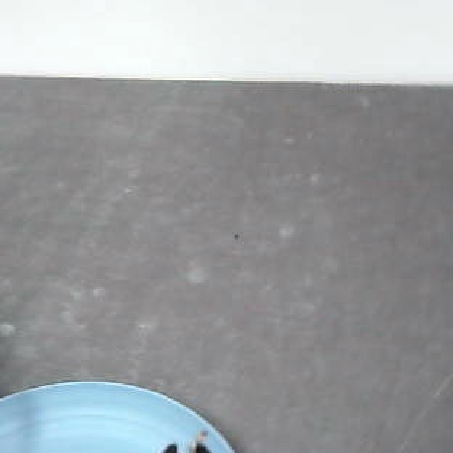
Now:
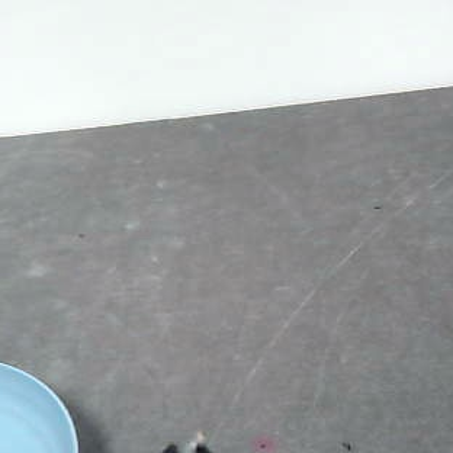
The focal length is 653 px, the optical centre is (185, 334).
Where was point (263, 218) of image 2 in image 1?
[419, 249]
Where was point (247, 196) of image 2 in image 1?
[403, 215]
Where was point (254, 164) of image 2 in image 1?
[412, 169]
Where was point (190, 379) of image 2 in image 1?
[345, 441]
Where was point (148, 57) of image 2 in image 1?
[314, 17]
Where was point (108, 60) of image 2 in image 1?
[271, 14]
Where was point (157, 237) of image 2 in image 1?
[311, 254]
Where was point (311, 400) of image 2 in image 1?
out of view
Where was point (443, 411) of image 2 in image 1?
out of view
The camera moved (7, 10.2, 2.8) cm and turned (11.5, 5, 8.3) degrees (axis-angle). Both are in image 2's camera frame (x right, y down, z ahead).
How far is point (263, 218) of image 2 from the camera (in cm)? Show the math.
Match in image 1: (419, 249)
Lens distortion: small
Corrected for the turn = (419, 249) rotated by (-11.5, -5, -8.3) degrees = (350, 353)
Disparity in y = 353 − 218 = 135 px
Pixels from centre = 353 − 334 = 19 px
Depth = (focal length × move down − pixels from centre × move ahead) / disparity = (653 × 10.2 − 19 × 2.8) / 135 = (6660.6 − 53.2) / 135 = 6607.4 / 135 = 48.9 cm
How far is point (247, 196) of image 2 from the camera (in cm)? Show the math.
Match in image 1: (403, 215)
Lens distortion: small
Corrected for the turn = (403, 215) rotated by (-11.5, -5, -8.3) degrees = (328, 323)
Disparity in y = 323 − 196 = 127 px
Pixels from centre = 323 − 334 = -11 px
Depth = (focal length × move down − pixels from centre × move ahead) / disparity = (653 × 10.2 − (-11) × 2.8) / 127 = (6660.6 − (-30.8)) / 127 = 6691.4 / 127 = 52.7 cm
